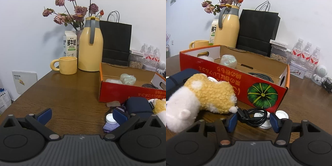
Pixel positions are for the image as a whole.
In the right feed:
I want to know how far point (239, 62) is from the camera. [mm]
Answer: The camera is 423 mm from point (239, 62).
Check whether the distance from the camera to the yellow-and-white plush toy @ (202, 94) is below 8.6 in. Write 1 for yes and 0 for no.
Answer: 1
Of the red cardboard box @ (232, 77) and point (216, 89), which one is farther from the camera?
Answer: The red cardboard box @ (232, 77) lies farther out.
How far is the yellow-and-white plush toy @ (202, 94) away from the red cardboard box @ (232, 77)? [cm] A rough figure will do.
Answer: It's about 7 cm.
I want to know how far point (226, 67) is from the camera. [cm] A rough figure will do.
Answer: Point (226, 67) sits about 18 cm away.
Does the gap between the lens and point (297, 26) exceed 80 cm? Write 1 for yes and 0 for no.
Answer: 0
